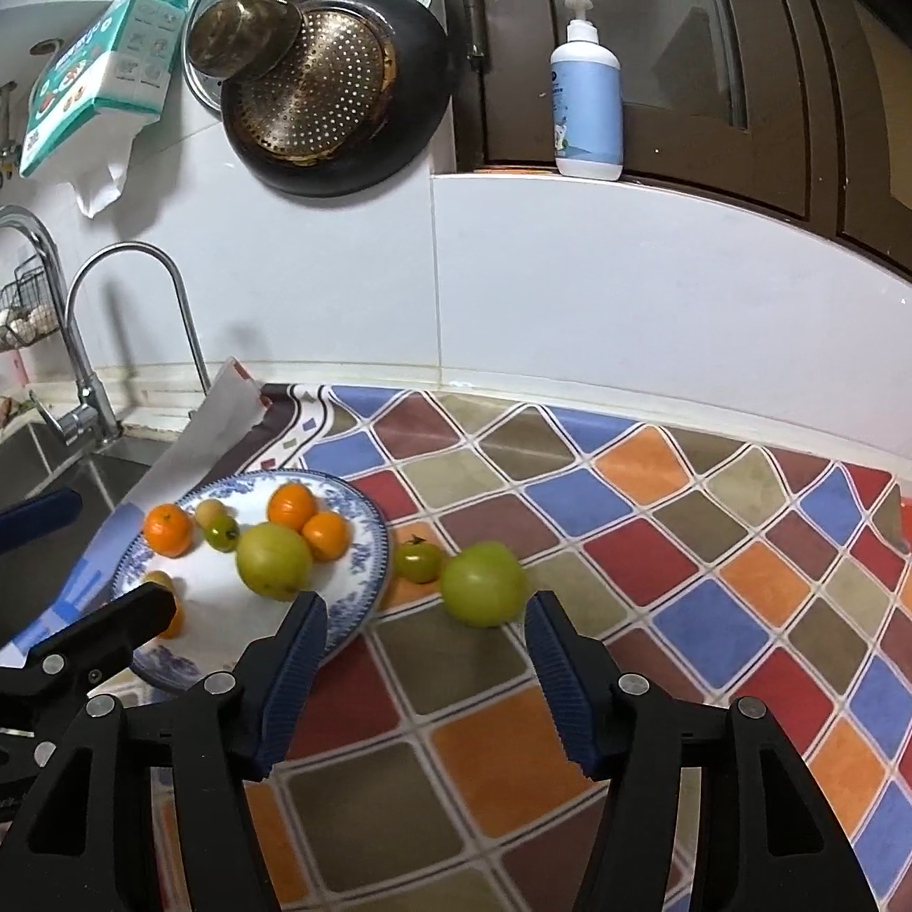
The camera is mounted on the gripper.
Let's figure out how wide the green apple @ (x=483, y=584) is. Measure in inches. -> Roughly 2.0 inches.
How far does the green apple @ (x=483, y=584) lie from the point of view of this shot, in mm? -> Around 232 millimeters.
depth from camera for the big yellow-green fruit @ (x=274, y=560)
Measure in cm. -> 24.9 centimeters from the camera.
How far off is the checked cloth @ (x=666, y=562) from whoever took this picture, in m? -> The depth is 0.279 meters.
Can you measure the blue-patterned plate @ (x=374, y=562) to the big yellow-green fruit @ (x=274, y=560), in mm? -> About 67 millimeters, straight-line.
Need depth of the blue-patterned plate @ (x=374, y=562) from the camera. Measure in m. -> Around 0.283 meters.
